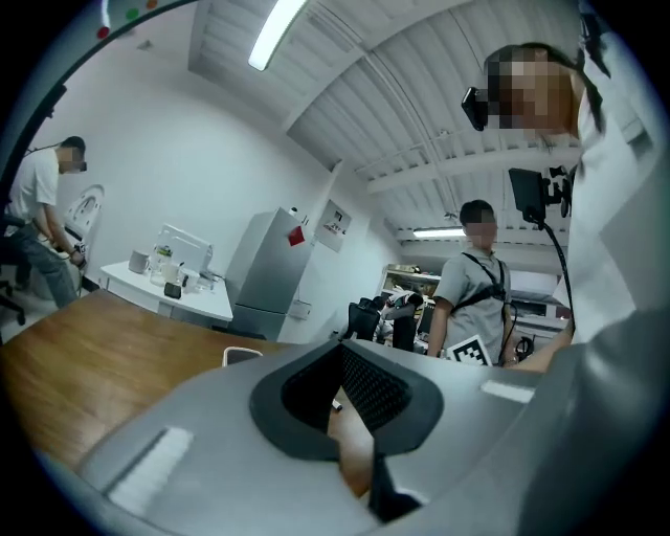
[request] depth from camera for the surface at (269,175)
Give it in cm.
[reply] 166.6
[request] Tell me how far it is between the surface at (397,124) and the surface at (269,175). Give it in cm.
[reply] 161.1
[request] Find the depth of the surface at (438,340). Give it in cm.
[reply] 61.7
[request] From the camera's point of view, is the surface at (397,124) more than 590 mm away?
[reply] yes
